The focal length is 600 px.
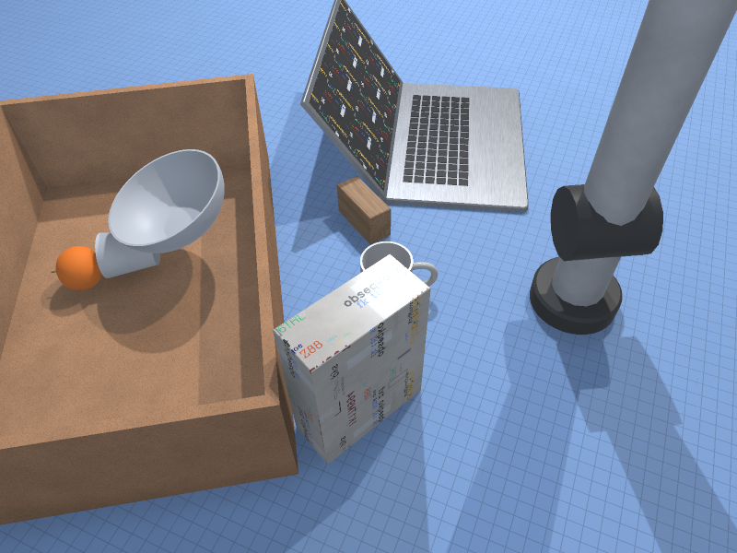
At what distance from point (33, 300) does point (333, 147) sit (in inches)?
21.90

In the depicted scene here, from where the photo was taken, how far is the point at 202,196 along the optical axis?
89.6 cm

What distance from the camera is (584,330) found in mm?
812

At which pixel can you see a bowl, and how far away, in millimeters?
[168,202], 908 millimeters

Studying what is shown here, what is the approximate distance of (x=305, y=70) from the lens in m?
1.278

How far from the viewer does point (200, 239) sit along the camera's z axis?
953 mm

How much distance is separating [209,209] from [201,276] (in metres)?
0.143

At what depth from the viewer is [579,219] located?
69.0cm

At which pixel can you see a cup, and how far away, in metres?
(121, 257), 0.861 metres

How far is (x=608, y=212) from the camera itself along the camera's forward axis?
0.683 meters

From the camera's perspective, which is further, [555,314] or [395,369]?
[555,314]

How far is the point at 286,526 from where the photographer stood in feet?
2.182

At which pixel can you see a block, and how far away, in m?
(364, 209), 0.908 m

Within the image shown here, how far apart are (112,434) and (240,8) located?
3.984ft

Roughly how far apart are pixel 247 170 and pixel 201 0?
0.701m

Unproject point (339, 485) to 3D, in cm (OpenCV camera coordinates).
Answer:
(-3.4, 24.3, 69.4)

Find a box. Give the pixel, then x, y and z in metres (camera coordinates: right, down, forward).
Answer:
(355, 355), at (-0.013, 0.078, 0.588)

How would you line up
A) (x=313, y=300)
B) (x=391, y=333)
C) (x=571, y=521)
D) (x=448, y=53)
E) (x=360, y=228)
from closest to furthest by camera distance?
(x=391, y=333) < (x=571, y=521) < (x=313, y=300) < (x=360, y=228) < (x=448, y=53)

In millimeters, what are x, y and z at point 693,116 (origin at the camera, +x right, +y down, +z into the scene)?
(625, -308, 1146)

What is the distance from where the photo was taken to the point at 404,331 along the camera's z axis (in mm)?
632

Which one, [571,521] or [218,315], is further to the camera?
[218,315]
